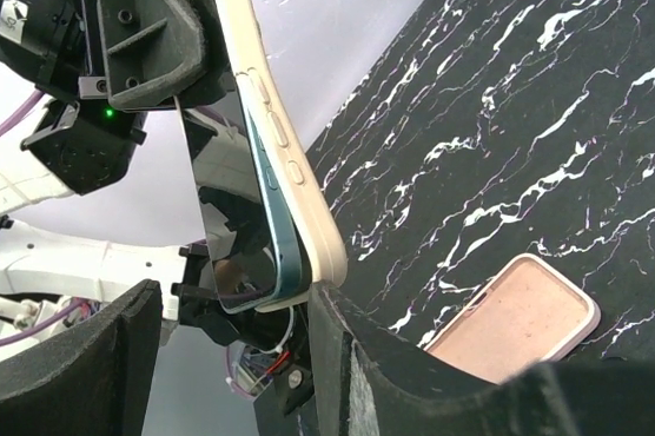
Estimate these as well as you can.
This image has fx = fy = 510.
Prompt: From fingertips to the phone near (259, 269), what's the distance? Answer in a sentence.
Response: The phone near (259, 269) sits 0.016 m from the gripper's fingertips.

